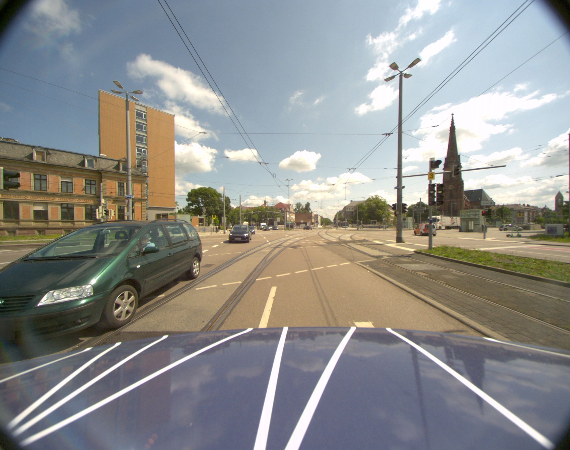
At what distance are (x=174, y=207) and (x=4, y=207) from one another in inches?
1534

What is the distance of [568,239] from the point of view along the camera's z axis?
62.4 feet

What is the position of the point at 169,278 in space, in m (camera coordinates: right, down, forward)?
(-2.66, 1.17, 4.59)

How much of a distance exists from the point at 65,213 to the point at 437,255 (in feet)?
174

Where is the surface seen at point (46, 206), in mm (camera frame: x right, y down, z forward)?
(-35835, -3147, 29976)

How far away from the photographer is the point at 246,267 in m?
8.19

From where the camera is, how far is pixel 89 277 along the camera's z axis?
114 inches

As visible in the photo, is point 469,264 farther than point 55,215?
No

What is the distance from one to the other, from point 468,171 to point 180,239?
2068cm

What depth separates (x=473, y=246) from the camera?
16.0m

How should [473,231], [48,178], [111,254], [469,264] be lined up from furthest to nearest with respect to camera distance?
[473,231] → [48,178] → [469,264] → [111,254]

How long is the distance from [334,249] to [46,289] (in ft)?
43.0

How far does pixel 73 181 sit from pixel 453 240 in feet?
180

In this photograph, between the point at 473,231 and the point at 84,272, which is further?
the point at 473,231

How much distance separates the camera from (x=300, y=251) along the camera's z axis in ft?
43.5

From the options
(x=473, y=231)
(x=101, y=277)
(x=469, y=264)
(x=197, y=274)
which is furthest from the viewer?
(x=473, y=231)

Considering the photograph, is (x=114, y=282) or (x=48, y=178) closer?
(x=114, y=282)

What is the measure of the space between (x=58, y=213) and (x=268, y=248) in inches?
1467

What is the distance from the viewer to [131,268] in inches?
133

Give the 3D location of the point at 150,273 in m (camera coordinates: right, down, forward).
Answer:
(-2.61, 0.89, 3.85)

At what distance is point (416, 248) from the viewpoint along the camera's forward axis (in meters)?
13.7

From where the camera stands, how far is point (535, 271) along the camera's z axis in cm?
650

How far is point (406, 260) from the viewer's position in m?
9.50
